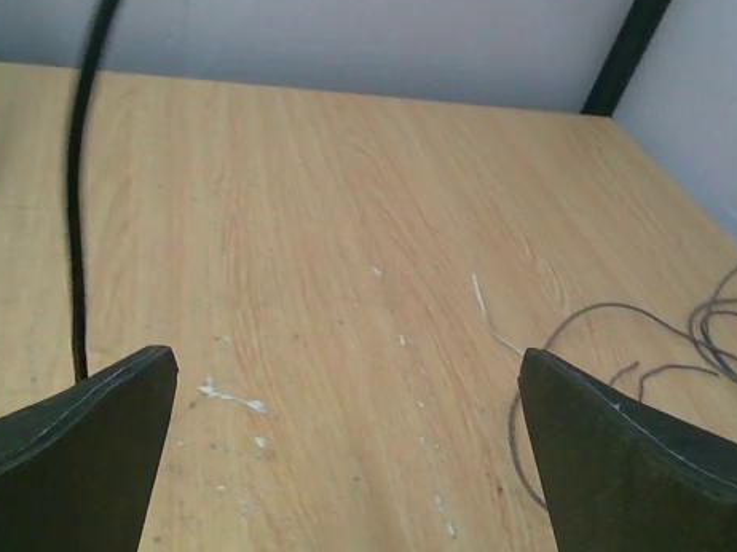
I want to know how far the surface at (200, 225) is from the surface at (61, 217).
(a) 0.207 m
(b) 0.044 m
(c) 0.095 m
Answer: (c)
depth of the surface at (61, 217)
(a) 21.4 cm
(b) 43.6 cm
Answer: (b)
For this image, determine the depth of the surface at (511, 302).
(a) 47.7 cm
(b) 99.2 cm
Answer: (a)
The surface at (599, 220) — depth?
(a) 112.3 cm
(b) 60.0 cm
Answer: (b)
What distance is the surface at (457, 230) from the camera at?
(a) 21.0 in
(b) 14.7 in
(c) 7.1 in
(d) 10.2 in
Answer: (a)
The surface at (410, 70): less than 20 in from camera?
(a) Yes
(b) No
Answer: (b)
